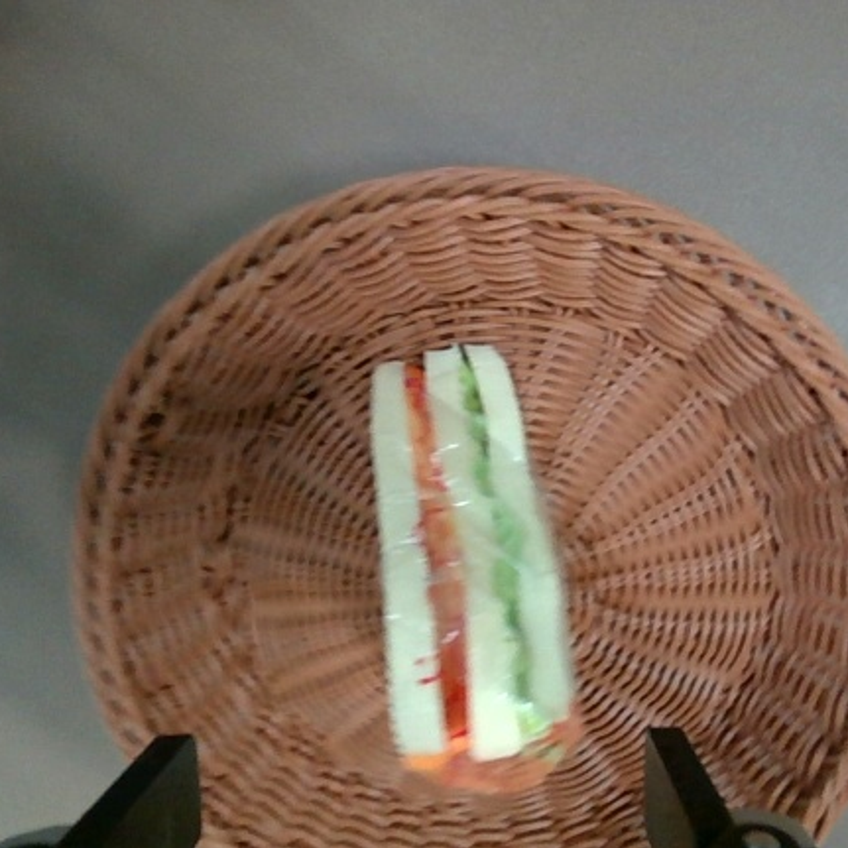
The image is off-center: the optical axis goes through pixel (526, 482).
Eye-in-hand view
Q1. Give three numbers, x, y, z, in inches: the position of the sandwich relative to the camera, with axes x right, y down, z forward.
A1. (-0.6, 1.0, 8.3)

